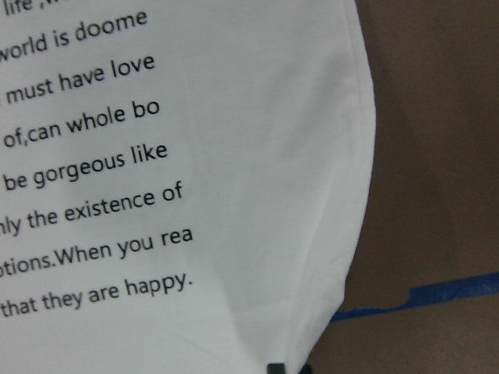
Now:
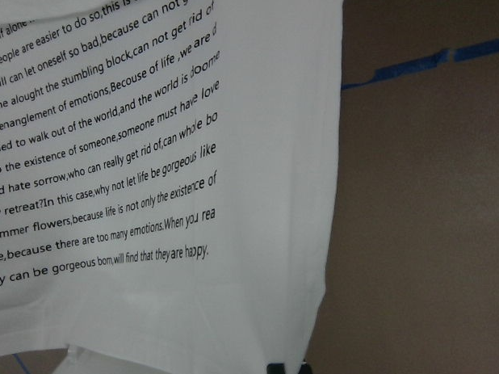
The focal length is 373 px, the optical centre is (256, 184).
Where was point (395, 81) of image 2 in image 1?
[444, 308]
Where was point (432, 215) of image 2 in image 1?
out of view
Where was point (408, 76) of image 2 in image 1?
[466, 301]
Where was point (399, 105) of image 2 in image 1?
[453, 348]
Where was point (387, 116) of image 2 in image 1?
[435, 366]
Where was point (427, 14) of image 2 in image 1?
[489, 210]
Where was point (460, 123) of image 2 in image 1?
out of view
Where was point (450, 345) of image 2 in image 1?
out of view
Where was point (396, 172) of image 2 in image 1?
out of view
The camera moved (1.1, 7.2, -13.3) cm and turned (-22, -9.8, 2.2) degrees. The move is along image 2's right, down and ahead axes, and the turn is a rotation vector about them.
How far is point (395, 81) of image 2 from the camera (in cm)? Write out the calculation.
Same point in image 1: (444, 308)
Lens distortion: small
Corrected for the turn = (444, 308) rotated by (22, 9.8, -2.2) degrees = (523, 156)
Disparity in x = 523 - 395 = 128 px
Pixels from centre = 523 - 256 = 267 px
Depth = (focal length * move right - pixels from centre * move ahead) / disparity = (373 * 1.1 - 267 * (-13.3)) / 128 = (410.3 - (-3551.1)) / 128 = 3961.4 / 128 = 30.9 cm
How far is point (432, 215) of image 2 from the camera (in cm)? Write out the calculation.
Same point in image 1: out of view, so can't triangulate
Depth ~ 33.9 cm
